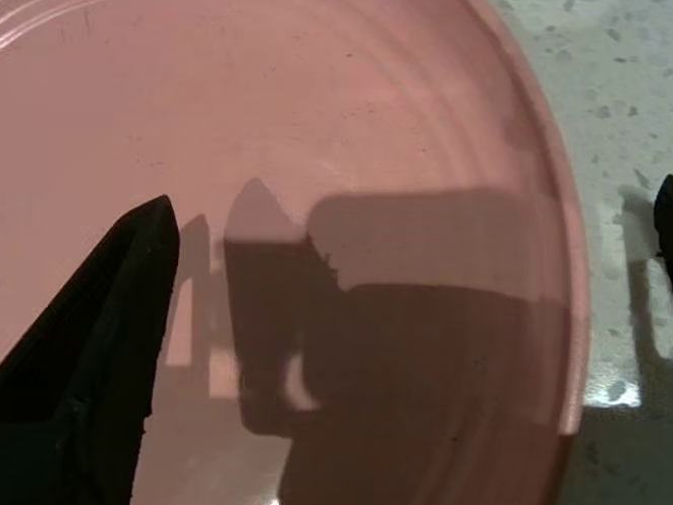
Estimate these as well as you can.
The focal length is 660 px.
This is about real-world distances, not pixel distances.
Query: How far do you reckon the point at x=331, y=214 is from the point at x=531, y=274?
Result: ~4.9 cm.
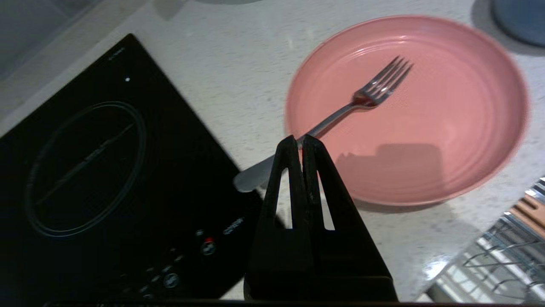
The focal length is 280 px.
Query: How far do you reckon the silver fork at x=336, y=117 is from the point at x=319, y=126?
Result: ~2.0 cm.
